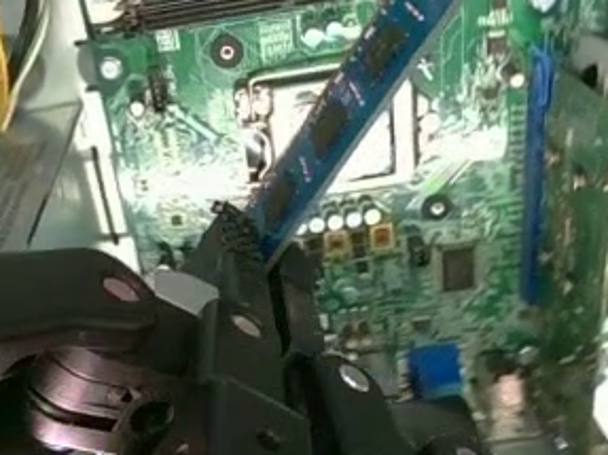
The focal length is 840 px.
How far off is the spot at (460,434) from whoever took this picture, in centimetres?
12.4 cm
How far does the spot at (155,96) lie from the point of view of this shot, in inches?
12.5 in
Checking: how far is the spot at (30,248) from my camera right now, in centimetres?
21.4 cm
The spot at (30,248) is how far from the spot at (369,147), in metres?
0.155 m
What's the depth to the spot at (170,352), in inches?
4.5 in
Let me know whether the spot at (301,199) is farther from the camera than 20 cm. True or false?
False
